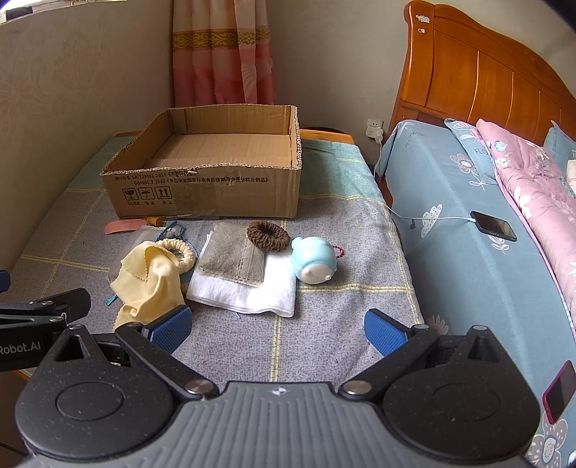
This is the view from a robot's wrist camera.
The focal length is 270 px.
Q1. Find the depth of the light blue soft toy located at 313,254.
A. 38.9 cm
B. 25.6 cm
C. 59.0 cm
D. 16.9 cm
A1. B

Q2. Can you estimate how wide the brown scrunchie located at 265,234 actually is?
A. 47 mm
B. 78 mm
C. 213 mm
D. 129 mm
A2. A

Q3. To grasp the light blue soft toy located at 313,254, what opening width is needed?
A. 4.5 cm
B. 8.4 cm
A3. A

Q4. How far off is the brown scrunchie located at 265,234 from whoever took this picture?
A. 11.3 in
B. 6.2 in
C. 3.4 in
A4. A

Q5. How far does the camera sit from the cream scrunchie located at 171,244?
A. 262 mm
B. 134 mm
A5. A

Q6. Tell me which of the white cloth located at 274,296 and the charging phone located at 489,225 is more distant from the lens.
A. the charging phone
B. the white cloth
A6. A

